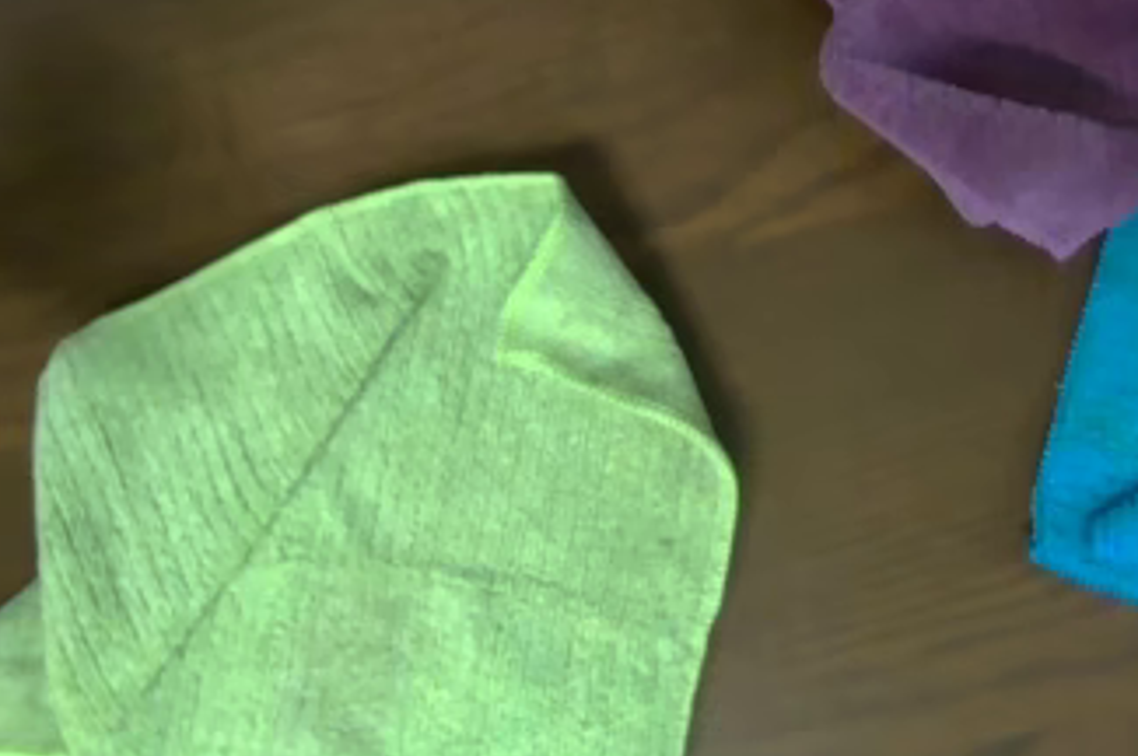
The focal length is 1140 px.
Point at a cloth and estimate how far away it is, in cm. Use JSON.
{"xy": [355, 628], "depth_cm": 38.8}
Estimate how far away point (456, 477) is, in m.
0.388
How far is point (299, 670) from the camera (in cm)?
38.9
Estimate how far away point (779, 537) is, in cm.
37.7
